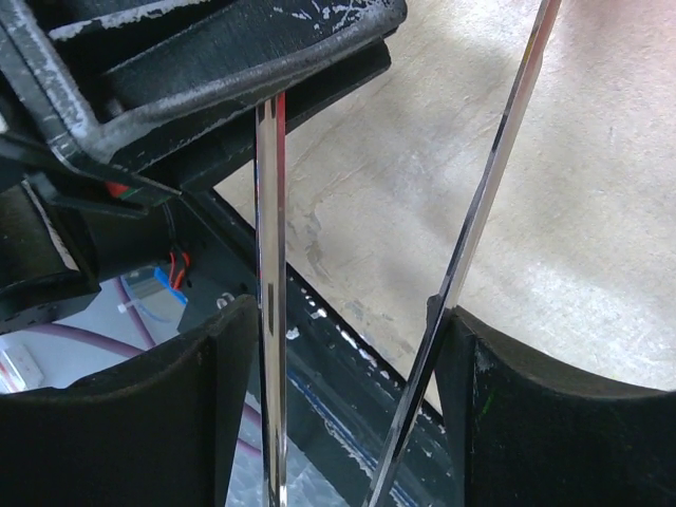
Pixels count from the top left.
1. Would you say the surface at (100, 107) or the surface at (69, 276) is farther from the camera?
The surface at (69, 276).
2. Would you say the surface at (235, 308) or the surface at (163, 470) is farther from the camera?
The surface at (235, 308).
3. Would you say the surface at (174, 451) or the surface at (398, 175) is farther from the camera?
The surface at (398, 175).
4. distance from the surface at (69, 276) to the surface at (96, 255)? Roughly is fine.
0.03 m
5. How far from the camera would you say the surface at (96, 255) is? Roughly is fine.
The camera is 0.23 m from the surface at (96, 255).
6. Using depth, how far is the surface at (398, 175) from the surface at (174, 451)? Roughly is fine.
Looks like 0.15 m.
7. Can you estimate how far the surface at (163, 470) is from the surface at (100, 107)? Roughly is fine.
Looks like 0.07 m.
